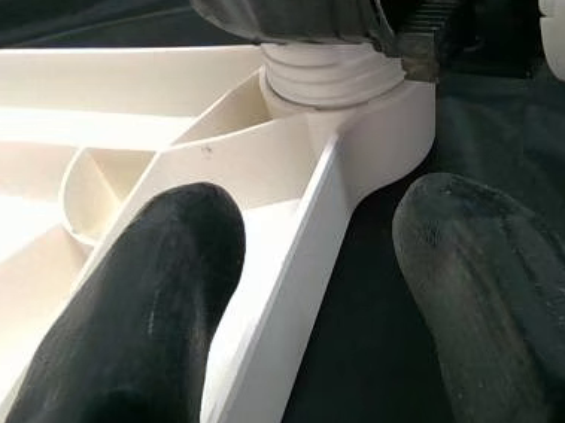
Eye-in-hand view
Measured from the camera, the spot at 134,15 is 36 cm away.
From the viewpoint of this photo, the spot at 163,230 is 8 cm away.
The estimated depth of the spot at 509,180 from the camera is 22 cm.
The distance between the lens and the spot at 357,40 is 15 cm.
Comparing the spot at 486,166 and the spot at 84,295, the smaller distance from the camera belongs to the spot at 84,295.
Relative to the camera, the spot at 185,255 sits at a depth of 7 cm.
The distance of the spot at 486,166 from the spot at 163,230 is about 17 cm.
The segment joining the spot at 134,15 and the spot at 185,255 has a length of 32 cm.
